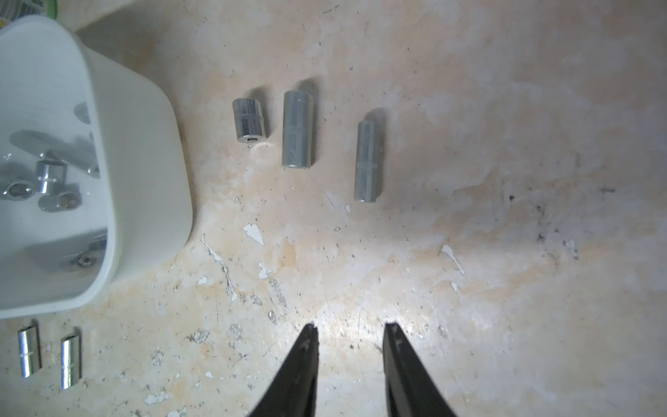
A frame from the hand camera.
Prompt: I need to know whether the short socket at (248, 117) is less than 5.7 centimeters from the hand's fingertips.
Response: no

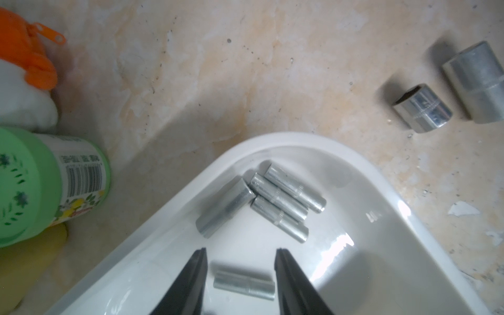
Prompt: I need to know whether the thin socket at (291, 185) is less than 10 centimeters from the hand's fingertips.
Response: yes

